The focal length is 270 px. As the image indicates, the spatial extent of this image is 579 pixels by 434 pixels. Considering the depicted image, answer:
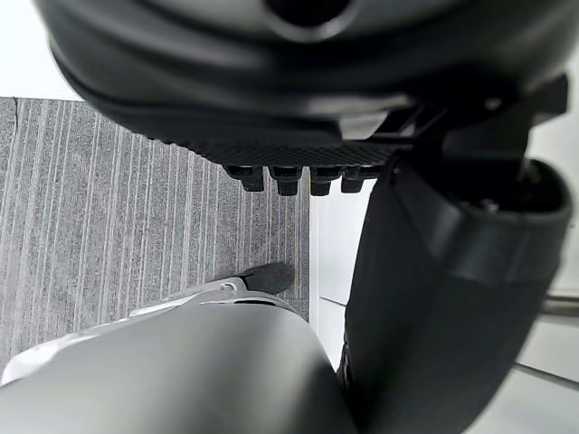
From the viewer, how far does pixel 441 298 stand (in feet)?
0.15

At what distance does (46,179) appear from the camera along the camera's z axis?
541mm

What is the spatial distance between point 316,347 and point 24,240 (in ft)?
2.31

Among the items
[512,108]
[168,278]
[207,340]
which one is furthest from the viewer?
[168,278]

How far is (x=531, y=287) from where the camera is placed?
0.148 ft

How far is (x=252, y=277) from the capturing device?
0.57m

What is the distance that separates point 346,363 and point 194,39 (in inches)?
3.24

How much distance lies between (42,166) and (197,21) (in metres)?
0.73

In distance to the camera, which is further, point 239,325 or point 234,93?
point 239,325

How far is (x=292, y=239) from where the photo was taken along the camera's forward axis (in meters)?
0.63

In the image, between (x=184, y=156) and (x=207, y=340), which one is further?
(x=184, y=156)

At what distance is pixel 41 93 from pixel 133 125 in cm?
77.2

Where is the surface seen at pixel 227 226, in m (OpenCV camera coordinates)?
(-0.168, -0.009, 0.600)

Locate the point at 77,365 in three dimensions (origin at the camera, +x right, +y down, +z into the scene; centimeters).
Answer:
(-5.5, 3.3, 6.5)

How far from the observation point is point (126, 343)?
72 millimetres

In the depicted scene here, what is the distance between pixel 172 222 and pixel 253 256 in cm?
18.9

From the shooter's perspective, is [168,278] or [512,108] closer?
[512,108]

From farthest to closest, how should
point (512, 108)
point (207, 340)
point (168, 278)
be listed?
1. point (168, 278)
2. point (207, 340)
3. point (512, 108)

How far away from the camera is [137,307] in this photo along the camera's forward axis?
21.49 inches

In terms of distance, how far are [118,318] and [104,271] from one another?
0.327 ft

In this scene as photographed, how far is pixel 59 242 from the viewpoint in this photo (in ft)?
1.75

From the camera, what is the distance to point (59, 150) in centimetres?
55.2

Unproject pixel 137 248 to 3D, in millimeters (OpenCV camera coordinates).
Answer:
(-344, 37, 560)
